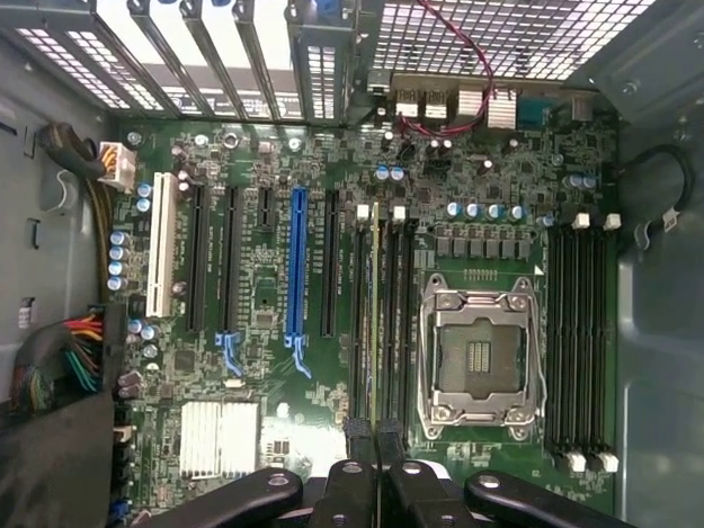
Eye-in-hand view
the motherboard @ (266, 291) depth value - 11 in
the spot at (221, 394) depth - 11 in
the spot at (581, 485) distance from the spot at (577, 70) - 10 in
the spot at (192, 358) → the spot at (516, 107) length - 10 in
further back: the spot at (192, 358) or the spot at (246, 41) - the spot at (192, 358)
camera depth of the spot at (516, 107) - 11 in
